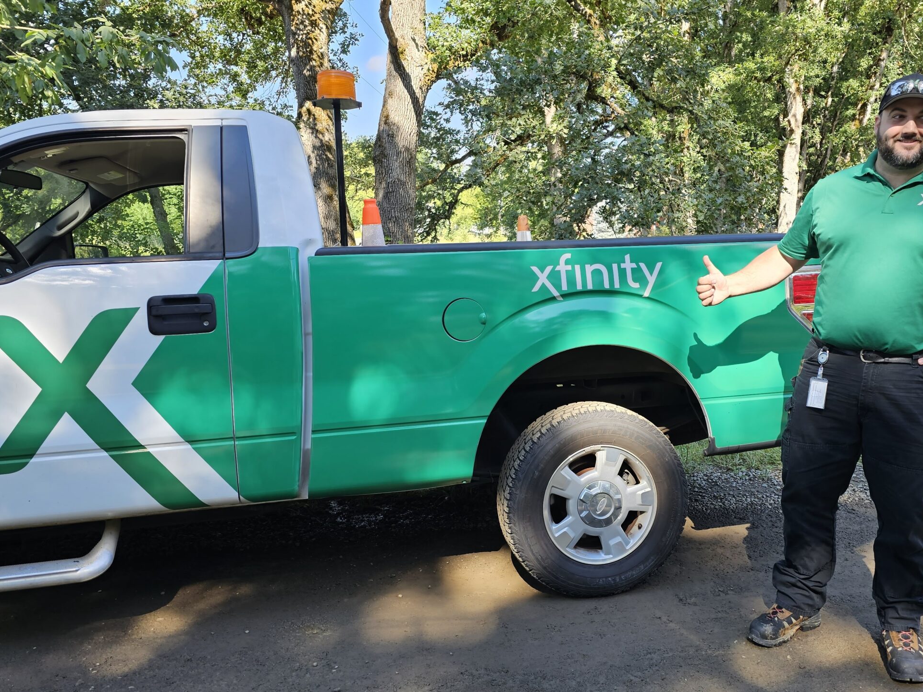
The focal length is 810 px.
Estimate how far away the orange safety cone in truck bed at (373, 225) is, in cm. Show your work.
Edge pixels: (372, 198), (372, 246)
True size ≈ 25.1 cm
Apparent size = 246 - 198 = 48 px
Depth = focal length × true size / apparent size = 810 × 25.1 / 48 = 423.6 cm
